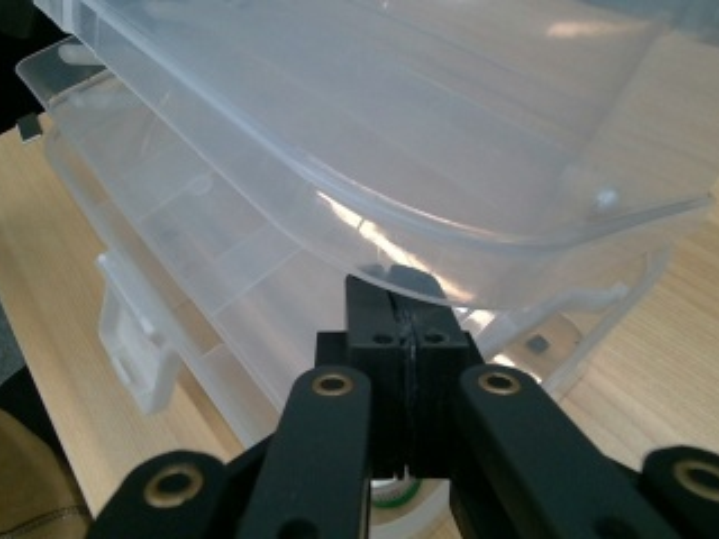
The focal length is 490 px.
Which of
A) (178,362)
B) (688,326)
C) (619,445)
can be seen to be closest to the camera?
(178,362)

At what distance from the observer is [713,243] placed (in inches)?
12.37

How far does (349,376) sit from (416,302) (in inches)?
1.12

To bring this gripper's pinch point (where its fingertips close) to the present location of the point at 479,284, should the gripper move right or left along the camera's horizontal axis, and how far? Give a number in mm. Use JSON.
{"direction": "right", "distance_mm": 20}

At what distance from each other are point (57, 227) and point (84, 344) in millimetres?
132

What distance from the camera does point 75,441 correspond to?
0.29 metres

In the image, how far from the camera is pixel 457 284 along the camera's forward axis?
0.355ft

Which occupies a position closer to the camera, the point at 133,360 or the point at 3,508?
the point at 133,360

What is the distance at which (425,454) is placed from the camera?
0.271ft

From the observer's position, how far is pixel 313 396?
0.226 feet

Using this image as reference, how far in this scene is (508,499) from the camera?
0.06 m

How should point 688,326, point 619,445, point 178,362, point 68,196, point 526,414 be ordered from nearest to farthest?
1. point 526,414
2. point 178,362
3. point 619,445
4. point 688,326
5. point 68,196

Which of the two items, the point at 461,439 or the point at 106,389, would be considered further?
the point at 106,389

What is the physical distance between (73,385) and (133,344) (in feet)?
0.32

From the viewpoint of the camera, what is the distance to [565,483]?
52 millimetres

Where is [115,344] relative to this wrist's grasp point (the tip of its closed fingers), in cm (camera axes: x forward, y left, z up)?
(14.4, 13.6, -3.2)

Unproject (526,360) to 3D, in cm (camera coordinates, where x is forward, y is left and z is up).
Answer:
(28.2, -9.6, -5.2)

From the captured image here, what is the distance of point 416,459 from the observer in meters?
0.08

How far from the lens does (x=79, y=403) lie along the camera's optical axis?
0.989ft

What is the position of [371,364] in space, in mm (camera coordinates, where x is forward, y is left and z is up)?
(80, -2, -16)

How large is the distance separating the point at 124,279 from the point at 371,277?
0.523 ft

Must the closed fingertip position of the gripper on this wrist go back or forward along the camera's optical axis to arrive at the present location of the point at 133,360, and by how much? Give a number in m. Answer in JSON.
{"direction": "forward", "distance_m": 0.142}

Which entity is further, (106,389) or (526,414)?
(106,389)

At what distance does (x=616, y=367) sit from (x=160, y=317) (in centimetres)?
24.1

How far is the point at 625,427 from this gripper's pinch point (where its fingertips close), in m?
0.21

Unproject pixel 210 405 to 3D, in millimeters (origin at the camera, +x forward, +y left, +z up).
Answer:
(289, 90, -82)

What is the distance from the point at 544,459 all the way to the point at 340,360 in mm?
40
